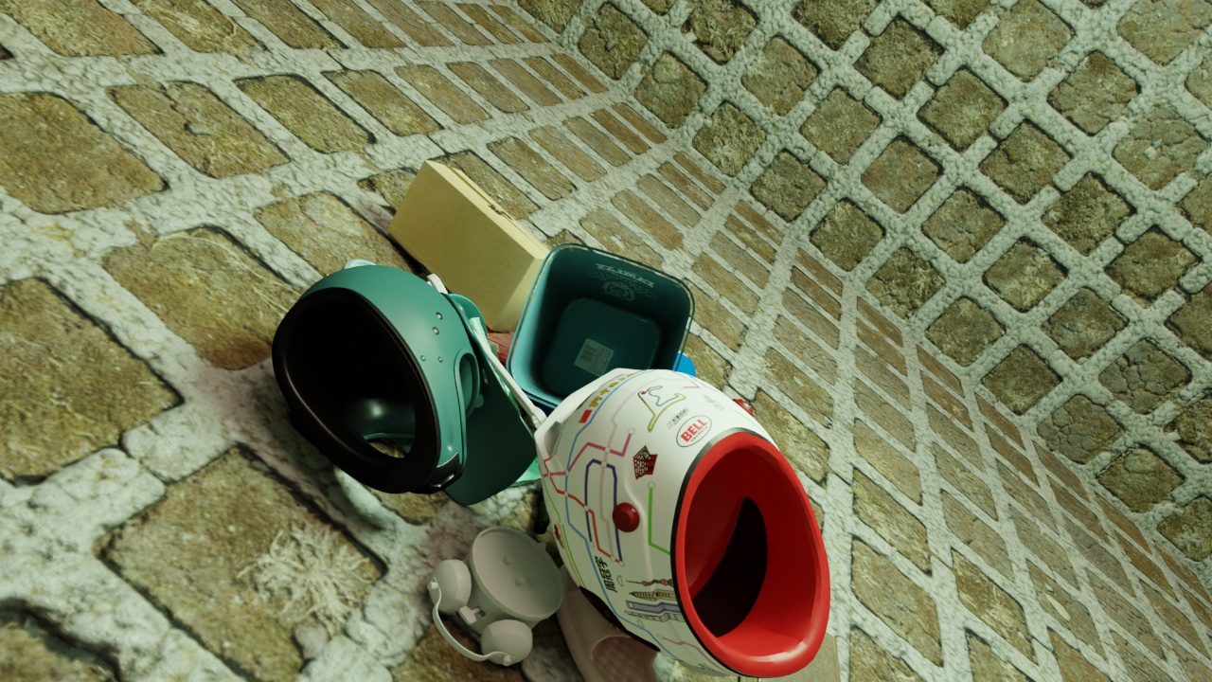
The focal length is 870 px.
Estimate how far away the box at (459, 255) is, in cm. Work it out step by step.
Edges: (407, 190), (527, 298)
Physical span ≈ 23.0 cm
Apparent span = √((527 - 407)² + (298 - 190)²) = 161 px
Distance = focal length × physical span / apparent span = 870 × 23.0 / 161 = 124.3 cm
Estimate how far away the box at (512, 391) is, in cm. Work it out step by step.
Edges: (478, 318), (524, 484)
Physical span ≈ 20.5 cm
Apparent span = √((524 - 478)² + (484 - 318)²) = 172 px
Distance = focal length × physical span / apparent span = 870 × 20.5 / 172 = 103.7 cm
